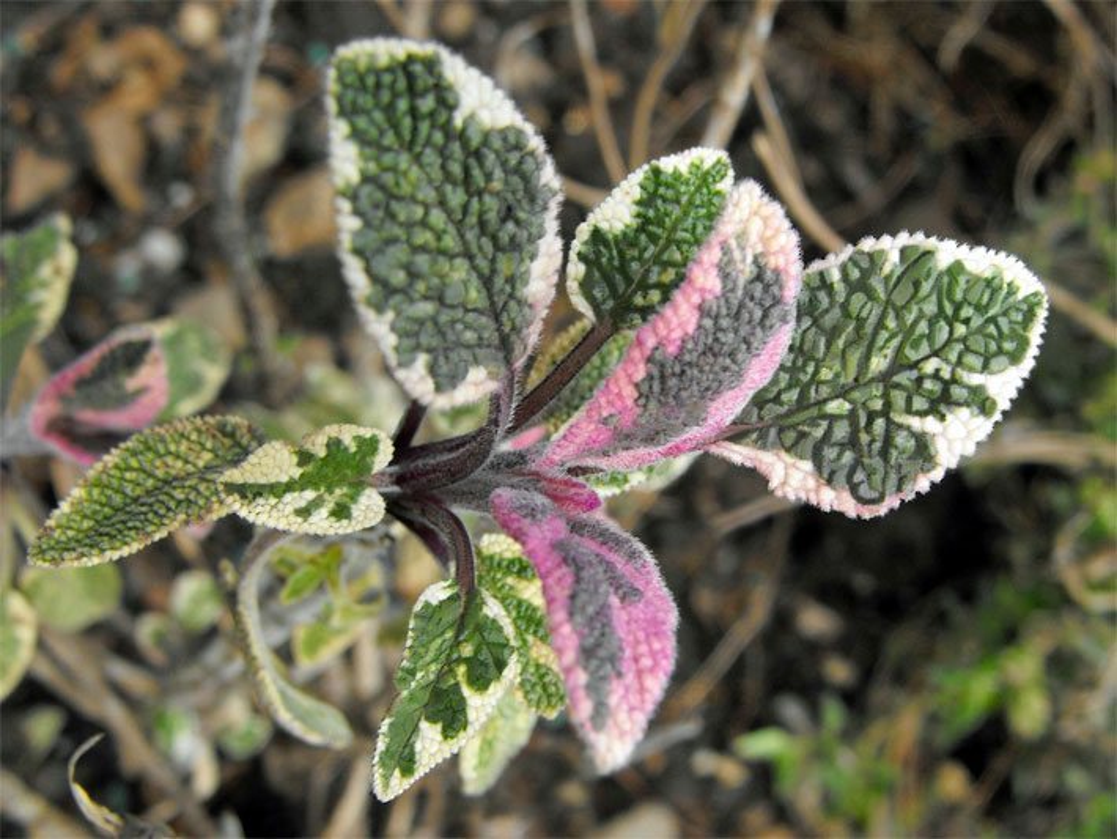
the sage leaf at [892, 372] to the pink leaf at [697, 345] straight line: 2.4 centimeters.
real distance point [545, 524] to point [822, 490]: 3.2 centimeters.
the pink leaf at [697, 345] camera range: 18.2 centimeters.
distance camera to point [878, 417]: 19.1 centimeters.
